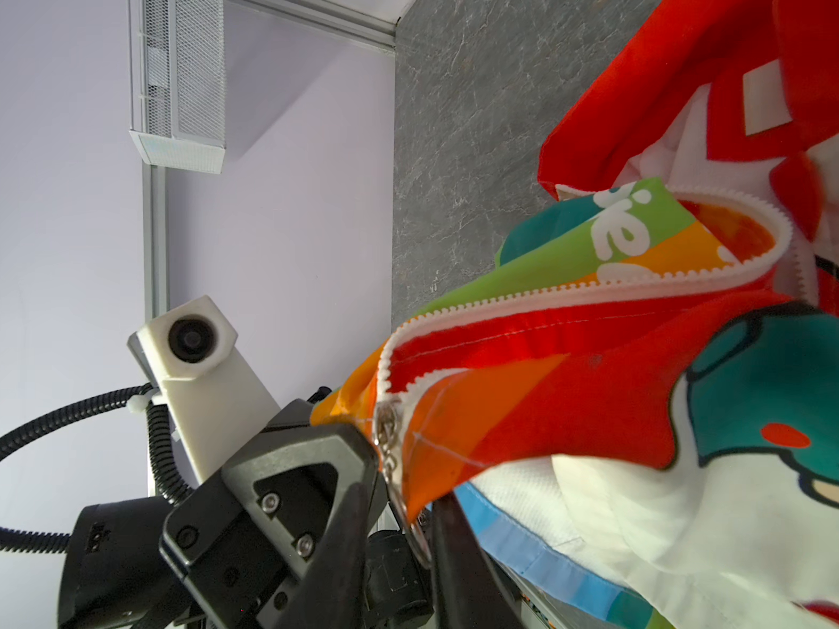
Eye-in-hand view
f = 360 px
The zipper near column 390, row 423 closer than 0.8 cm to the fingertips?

no

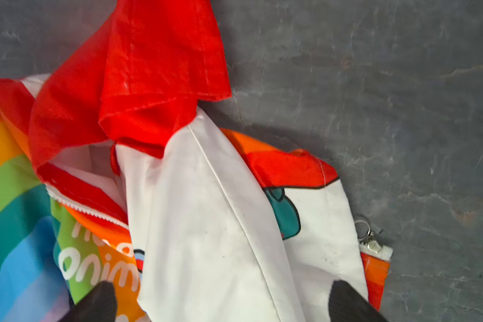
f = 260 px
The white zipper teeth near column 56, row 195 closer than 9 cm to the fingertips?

no

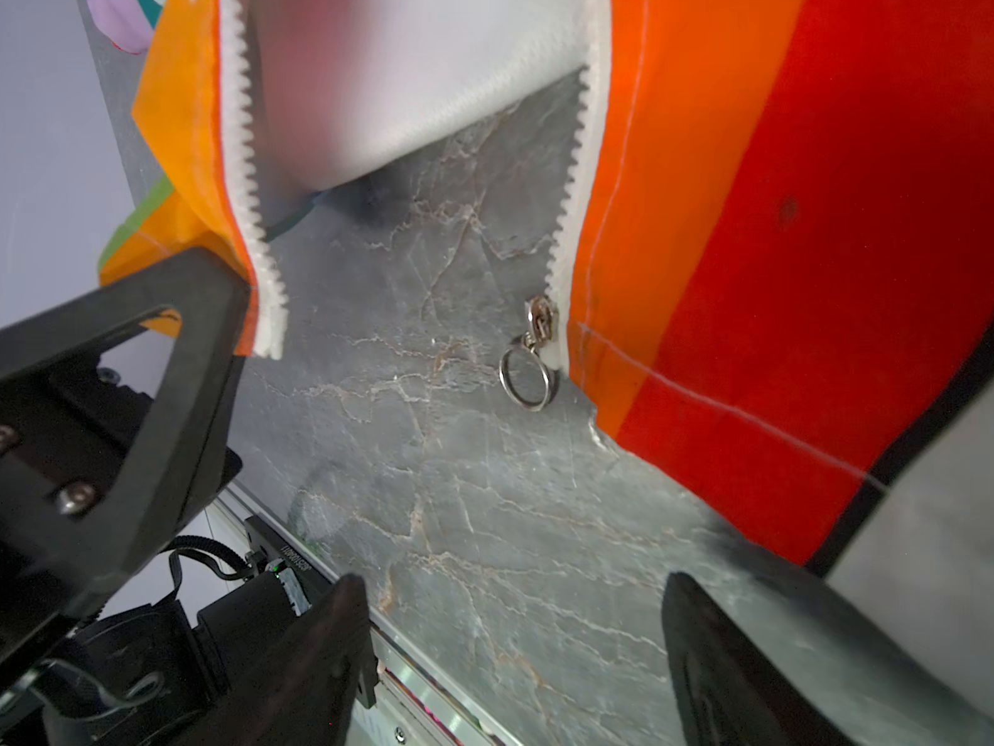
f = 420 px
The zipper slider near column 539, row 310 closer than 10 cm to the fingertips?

yes

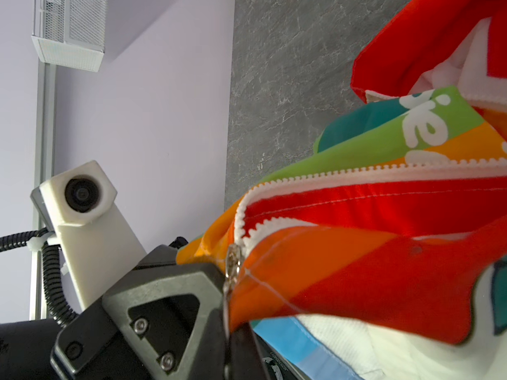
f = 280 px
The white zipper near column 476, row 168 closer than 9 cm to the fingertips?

no

